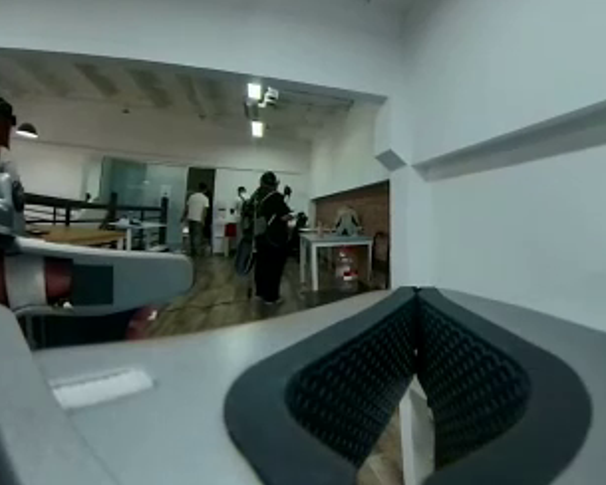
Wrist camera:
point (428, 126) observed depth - 1.95 metres
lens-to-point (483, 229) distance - 1.64 metres
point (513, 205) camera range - 1.36 metres
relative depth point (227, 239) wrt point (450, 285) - 4.45 metres
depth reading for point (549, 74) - 0.84 metres
